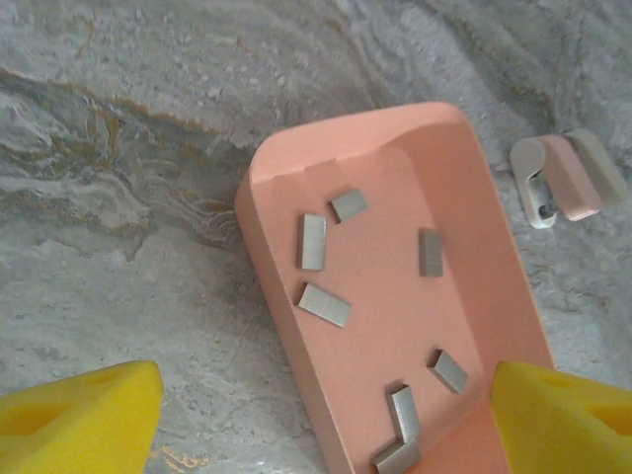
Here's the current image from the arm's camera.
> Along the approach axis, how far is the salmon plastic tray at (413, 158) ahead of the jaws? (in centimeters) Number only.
16.1
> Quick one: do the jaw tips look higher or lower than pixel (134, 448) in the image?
higher
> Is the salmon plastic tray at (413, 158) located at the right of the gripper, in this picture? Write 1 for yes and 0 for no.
1
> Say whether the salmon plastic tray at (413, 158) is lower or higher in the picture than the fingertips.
higher
